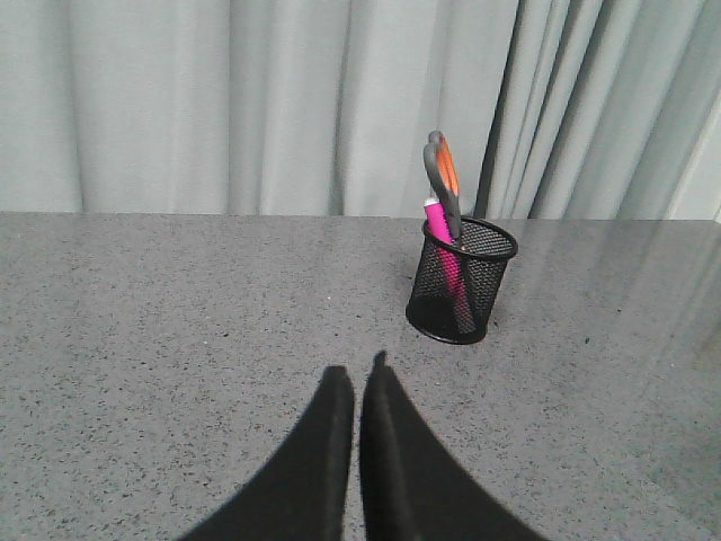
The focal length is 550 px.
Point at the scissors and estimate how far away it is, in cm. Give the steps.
Position in the image: (436, 152)
Opposite edges: (429, 134), (460, 228)
Size in pixels = sqrt((460 - 429)^2 + (228 - 134)^2) = 99 px
Real size: about 9.2 cm
Depth = focal length * real size / size in pixels = 550 * 9.2 / 99 = 51.1 cm
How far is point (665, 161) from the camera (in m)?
0.920
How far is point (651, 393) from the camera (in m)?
0.502
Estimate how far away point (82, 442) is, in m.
0.350
